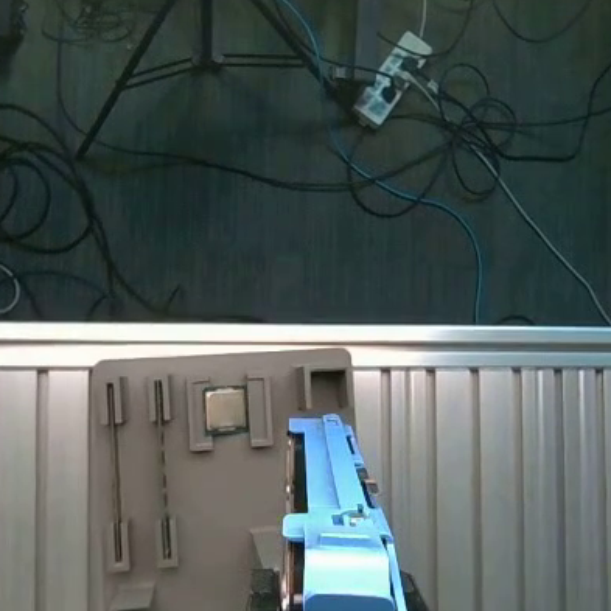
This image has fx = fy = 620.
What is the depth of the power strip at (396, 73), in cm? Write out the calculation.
True size ≈ 24.3 cm
Opposite edges: (362, 122), (420, 39)
Apparent size = √((420 − 362)² + (122 − 39)²) = 101 px
Depth = focal length × true size ÷ apparent size = 620 × 24.3 ÷ 101 = 149.2 cm
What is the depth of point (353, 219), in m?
1.415
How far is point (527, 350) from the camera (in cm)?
54.6
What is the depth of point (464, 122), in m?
1.465
